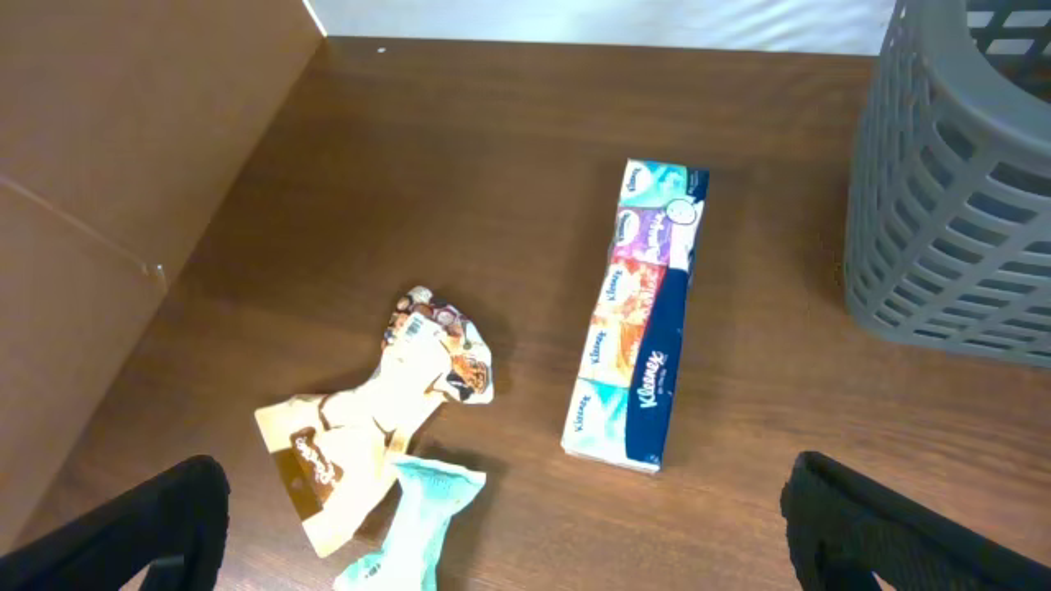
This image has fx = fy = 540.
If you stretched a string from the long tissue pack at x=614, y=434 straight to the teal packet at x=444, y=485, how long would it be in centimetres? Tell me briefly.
Approximately 14.6 centimeters.
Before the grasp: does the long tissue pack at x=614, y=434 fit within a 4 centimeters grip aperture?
no
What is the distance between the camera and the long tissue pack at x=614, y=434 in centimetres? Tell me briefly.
39.1 centimeters or so.
